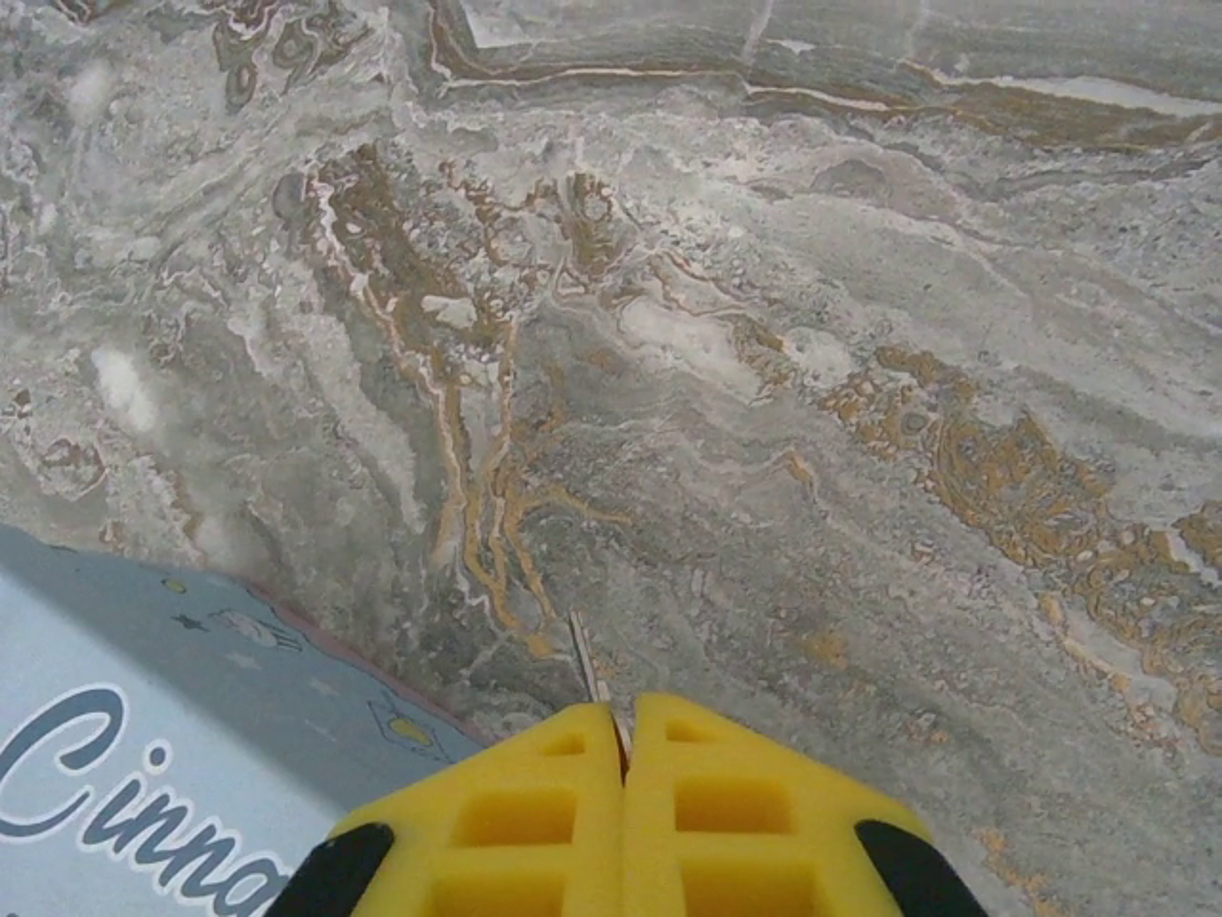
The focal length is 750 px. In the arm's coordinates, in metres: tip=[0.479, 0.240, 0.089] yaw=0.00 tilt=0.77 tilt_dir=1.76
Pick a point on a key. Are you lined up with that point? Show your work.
Key: pixel (587, 656)
Where the gripper would land, going straight down: (680, 724)
Error right in the image ≈ -0.020 m
Error up in the image ≈ 0.015 m
Image right, in the arm's axes = (cos(yaw), sin(yaw)) = (cos(0.00), sin(0.00)) = (1.000, 0.000)
Image up, in the arm's axes = (-sin(yaw), cos(yaw)) = (0.000, 1.000)
Move = error right × image right + error up × image up = -0.020 × (1.000, 0.000) + 0.015 × (0.000, 1.000) = (-0.020, 0.015) m
New position = tip + move = (0.479, 0.240) + (-0.020, 0.015) = (0.459, 0.255) m
Distance to move = √((-0.020)² + 0.015²) = 0.025 m
Lined up (within 0.02 m)? 0.025 ≥ 0.02, so no
